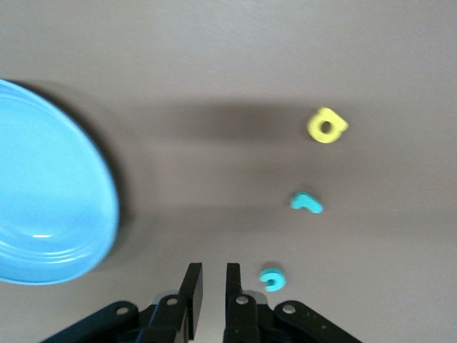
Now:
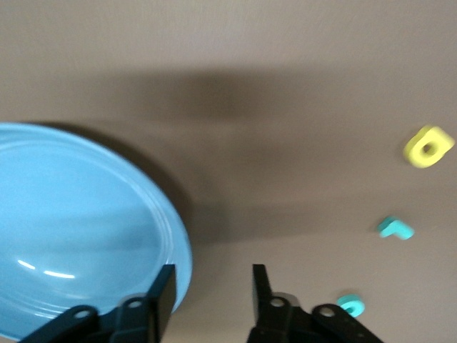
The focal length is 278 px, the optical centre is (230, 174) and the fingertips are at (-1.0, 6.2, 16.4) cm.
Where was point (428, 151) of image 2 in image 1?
[326, 130]
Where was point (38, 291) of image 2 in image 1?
out of view
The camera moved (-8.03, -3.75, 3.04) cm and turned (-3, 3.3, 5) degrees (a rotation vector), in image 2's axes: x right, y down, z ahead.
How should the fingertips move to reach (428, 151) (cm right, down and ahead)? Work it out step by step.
Same point in image 1: (326, 130)
Lens distortion: small
Corrected for the turn = (326, 130) rotated by (3, -3.3, -5) degrees = (305, 108)
Shift in x = 305 - 428 = -123 px
Pixels from centre = 305 - 230 = 75 px
Depth = (focal length * move right - pixels from centre * move ahead) / shift = (278 * (-8.03) - 75 * 3.04) / (-123) = (-2232.34 - 228) / (-123) = -2460.34 / (-123) = 20.0 cm
Right of the camera: about 14.4 cm
Down from the camera: about -1.7 cm
From the fingertips = (right, down, depth) - fingertips = (14.4, -1.7, 20.0) - (-1.0, 6.2, 16.4) = (15.4, -7.9, 3.6) cm
Would closing now pinch that exact spot? no
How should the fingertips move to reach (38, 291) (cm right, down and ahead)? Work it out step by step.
Same point in image 1: out of view, so can't triangulate
Depth by eye: about 23.4 cm
Right of the camera: about -16.4 cm
Down from the camera: about 10.0 cm
From the fingertips = (right, down, depth) - fingertips = (-16.4, 10.0, 23.4) - (-1.0, 6.2, 16.4) = (-15.4, 3.8, 7.0) cm
Would closing now pinch that exact spot? no
